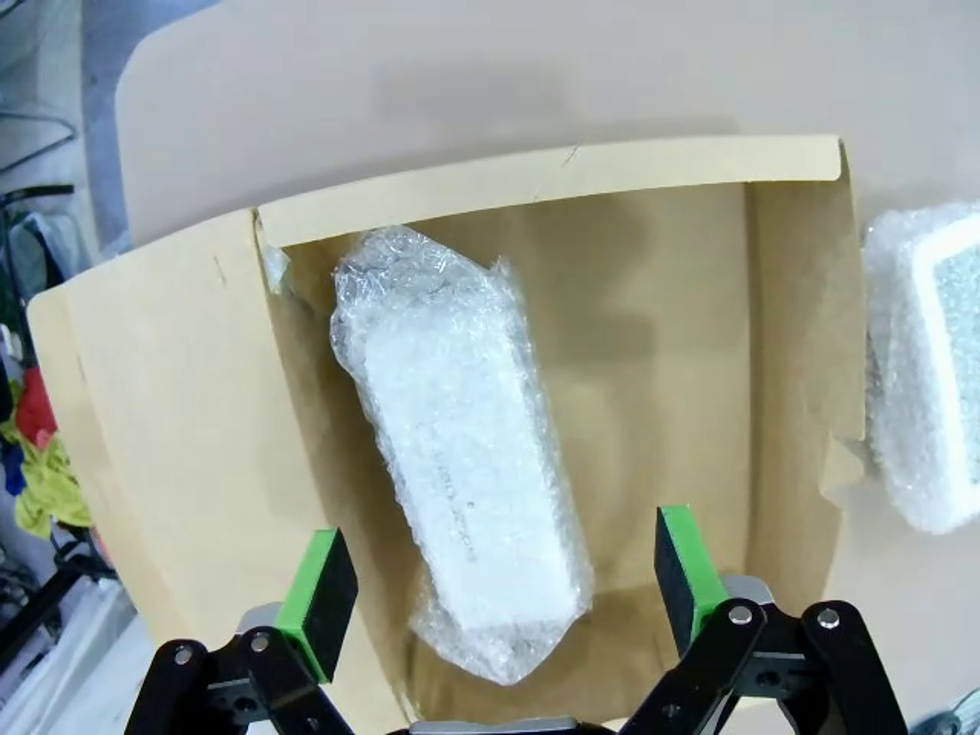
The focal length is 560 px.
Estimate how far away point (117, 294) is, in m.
0.182
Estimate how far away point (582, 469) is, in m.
0.265
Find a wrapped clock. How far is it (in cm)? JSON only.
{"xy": [457, 458], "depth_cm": 17.7}
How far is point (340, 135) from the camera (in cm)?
22.3
